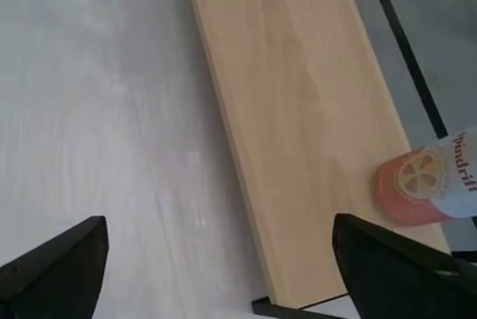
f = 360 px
Does the end effector need a leftward or rightward shift to align with the can at column 472, row 176? Tell me briefly. -> The answer is right.
How much approach distance remains between the fingertips and the can at column 472, row 176? Tell me briefly. -> I'd say 13.6 cm.
Give the distance from the end effector fingertips to the wood board at column 314, row 126. Tell me briefly. -> Roughly 27.2 cm.
